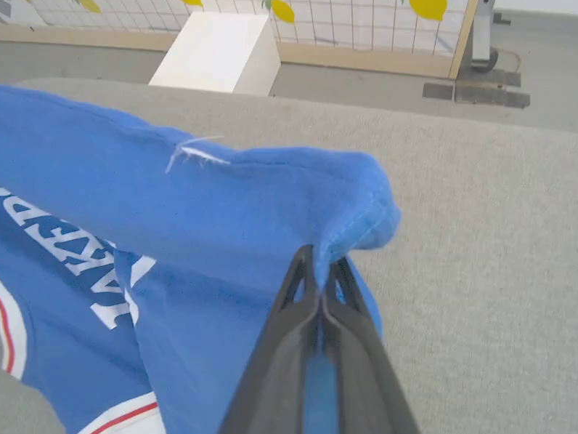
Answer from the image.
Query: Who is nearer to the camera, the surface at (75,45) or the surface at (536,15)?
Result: surface at (536,15)
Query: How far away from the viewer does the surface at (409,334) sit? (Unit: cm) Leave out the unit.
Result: 30.7
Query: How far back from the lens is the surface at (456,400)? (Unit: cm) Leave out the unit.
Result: 28.0
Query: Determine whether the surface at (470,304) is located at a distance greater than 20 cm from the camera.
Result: Yes
